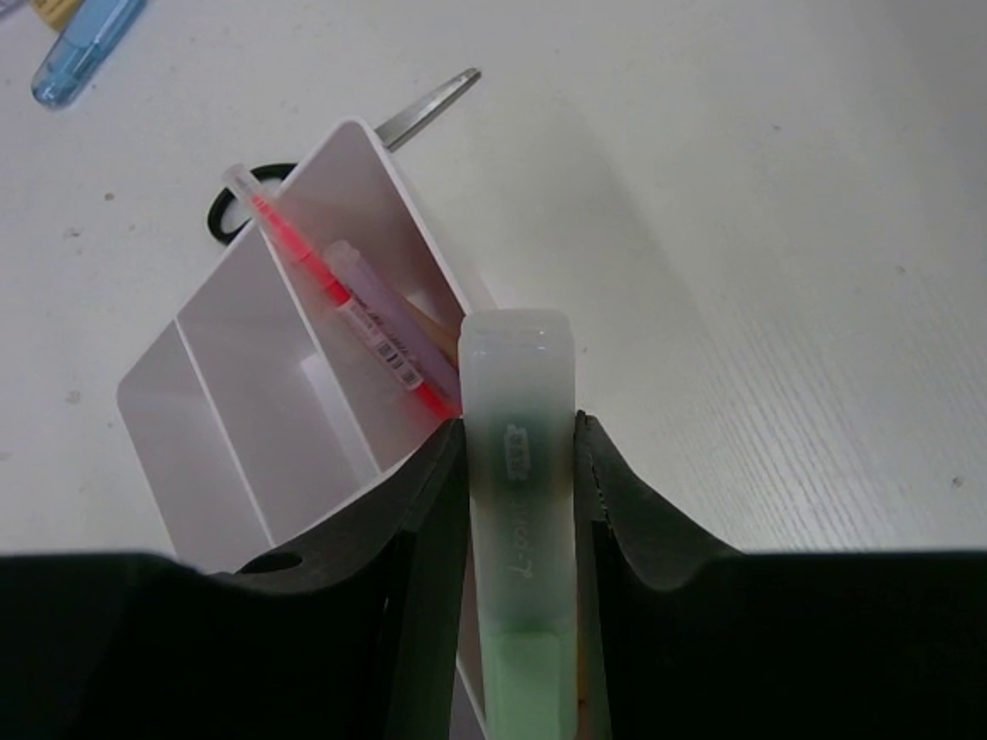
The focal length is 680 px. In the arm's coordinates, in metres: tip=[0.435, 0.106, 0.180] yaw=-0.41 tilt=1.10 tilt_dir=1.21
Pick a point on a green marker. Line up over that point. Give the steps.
Green marker: at (516, 351)
Spot straight below the gripper: (524, 435)
Gap right in the image ≈ 0.001 m
Gap up in the image ≈ 0.016 m
Image right, in the arm's axes = (cos(yaw), sin(yaw)) = (cos(-0.41), sin(-0.41)) = (0.917, -0.399)
Image up, in the arm's axes = (-sin(yaw), cos(yaw)) = (0.399, 0.917)
Move = gap right × image right + gap up × image up = 0.001 × (0.917, -0.399) + 0.016 × (0.399, 0.917) = (0.007, 0.014) m
Target = tip + move = (0.435, 0.106) + (0.007, 0.014) = (0.442, 0.120) m
Distance to move = √(0.007² + 0.014²) = 0.016 m
Lined up before moving (within 0.02 m)? 0.016 < 0.02, so yes
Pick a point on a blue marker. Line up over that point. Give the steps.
Blue marker: at (114, 2)
Spot straight below the gripper: (524, 435)
Gap right in the image ≈ -0.248 m
Gap up in the image ≈ 0.257 m
Image right, in the arm's axes = (cos(yaw), sin(yaw)) = (cos(-0.41), sin(-0.41)) = (0.917, -0.399)
Image up, in the arm's axes = (-sin(yaw), cos(yaw)) = (0.399, 0.917)
Move = gap right × image right + gap up × image up = -0.248 × (0.917, -0.399) + 0.257 × (0.399, 0.917) = (-0.125, 0.335) m
Target = tip + move = (0.435, 0.106) + (-0.125, 0.335) = (0.310, 0.441) m
Distance to move = √((-0.125)² + 0.335²) = 0.358 m
Lined up before moving (within 0.02 m)? 0.358 ≥ 0.02, so no
